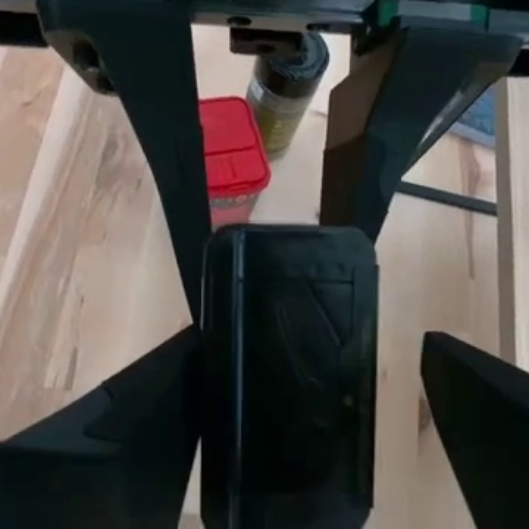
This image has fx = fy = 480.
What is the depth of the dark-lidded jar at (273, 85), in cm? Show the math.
Physical size ≈ 4.1 cm
Edge pixels: (253, 75), (309, 104)
Apparent size = √((309 - 253)² + (104 - 75)²) = 63 px
Distance from the camera = focal length · physical size / apparent size = 480 · 4.1 / 63 = 31.2 cm
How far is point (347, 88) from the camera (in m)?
0.131
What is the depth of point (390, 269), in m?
0.387
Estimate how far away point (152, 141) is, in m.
0.105
